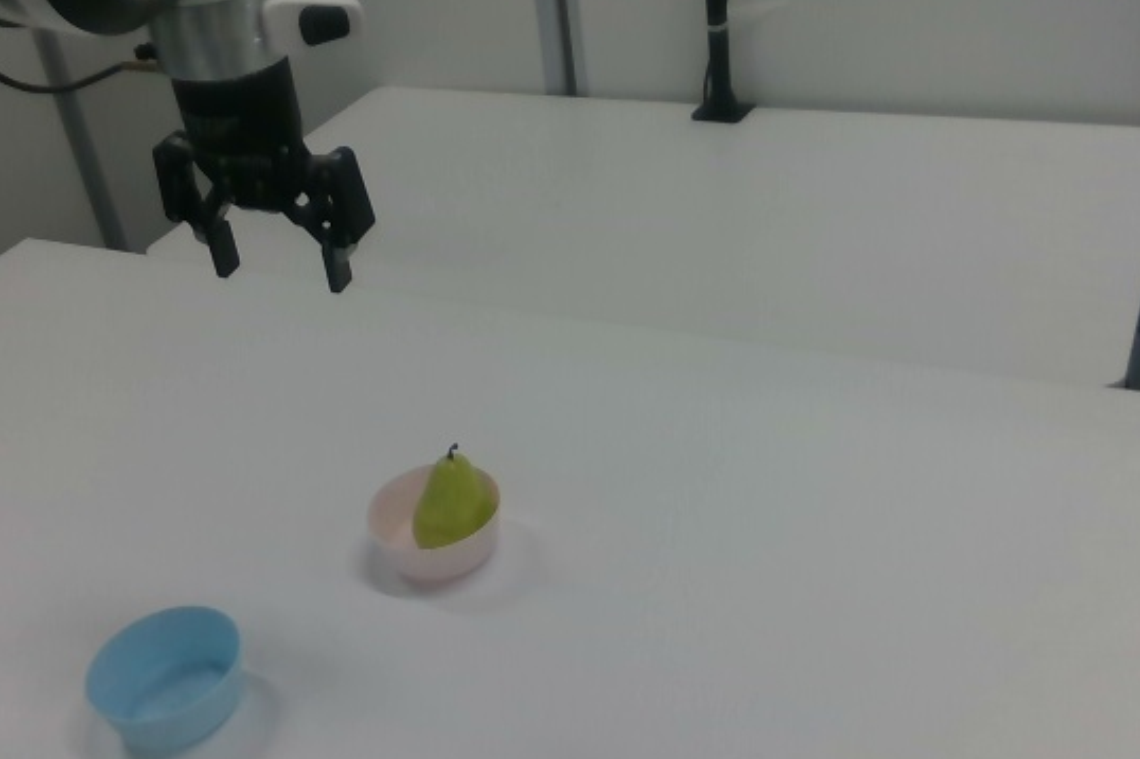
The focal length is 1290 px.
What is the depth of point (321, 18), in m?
0.799
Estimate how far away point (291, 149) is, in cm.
83.8
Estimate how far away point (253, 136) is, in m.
0.816
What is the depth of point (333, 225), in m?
0.871
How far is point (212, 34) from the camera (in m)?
0.767
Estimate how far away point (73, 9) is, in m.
0.672
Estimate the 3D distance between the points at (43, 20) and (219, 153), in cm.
15.5
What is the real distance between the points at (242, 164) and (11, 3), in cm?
19.9
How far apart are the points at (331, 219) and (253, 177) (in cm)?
6.0
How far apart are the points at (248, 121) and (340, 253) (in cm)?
11.3
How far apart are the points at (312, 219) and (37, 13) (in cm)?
22.9
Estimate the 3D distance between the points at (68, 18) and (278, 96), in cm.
16.3
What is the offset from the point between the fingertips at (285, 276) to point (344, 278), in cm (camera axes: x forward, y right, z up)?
-2.9, 4.7, -0.4
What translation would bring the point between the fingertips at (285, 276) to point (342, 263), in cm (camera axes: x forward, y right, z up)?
-3.7, 4.7, 0.6
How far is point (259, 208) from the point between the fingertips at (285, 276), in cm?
6.3
